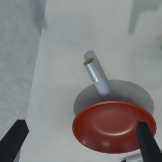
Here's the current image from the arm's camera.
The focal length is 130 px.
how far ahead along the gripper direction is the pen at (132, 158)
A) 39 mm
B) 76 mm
B
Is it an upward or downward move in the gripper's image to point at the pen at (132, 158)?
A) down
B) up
A
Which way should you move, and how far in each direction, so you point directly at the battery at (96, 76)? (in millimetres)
Right 11 mm, then up 6 mm.
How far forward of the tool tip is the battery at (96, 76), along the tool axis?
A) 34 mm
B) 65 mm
B
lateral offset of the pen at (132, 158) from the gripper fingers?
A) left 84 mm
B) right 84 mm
B
